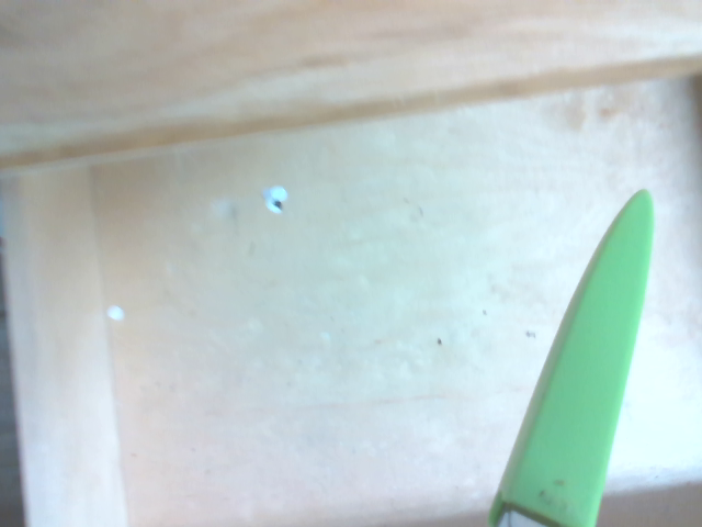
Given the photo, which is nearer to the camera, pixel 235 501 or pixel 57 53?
pixel 57 53

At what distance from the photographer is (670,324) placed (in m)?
0.415

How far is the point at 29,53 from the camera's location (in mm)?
234

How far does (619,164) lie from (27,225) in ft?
1.174

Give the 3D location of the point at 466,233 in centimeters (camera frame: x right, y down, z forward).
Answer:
(7.2, -1.5, 41.7)

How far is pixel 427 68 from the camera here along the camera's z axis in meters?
0.240

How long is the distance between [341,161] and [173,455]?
0.210m

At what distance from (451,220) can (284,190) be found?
10.7 cm

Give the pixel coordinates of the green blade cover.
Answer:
(581, 385)

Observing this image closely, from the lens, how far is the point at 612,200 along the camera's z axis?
417 millimetres

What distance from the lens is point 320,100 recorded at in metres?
0.237

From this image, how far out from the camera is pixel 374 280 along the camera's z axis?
0.417 meters

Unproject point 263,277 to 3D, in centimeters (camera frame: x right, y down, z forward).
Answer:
(-5.6, 1.2, 41.8)

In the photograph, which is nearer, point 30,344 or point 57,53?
point 57,53

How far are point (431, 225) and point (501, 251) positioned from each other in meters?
0.047

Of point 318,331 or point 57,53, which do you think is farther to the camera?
point 318,331

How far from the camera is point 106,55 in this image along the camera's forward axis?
0.767 ft

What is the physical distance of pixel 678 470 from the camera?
0.414 metres
